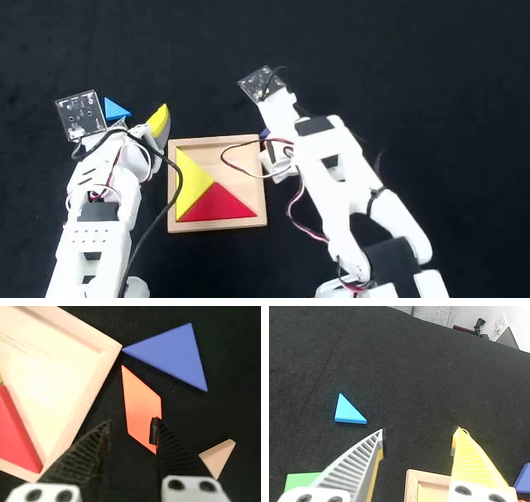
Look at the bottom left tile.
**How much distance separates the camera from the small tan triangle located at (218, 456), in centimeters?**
14.5

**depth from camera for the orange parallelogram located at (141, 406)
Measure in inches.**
5.3

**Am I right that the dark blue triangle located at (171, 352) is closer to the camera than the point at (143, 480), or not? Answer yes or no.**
yes

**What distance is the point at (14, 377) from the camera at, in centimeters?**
12.9

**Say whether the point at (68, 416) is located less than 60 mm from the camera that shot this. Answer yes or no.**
no

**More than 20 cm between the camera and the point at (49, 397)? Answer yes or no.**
no

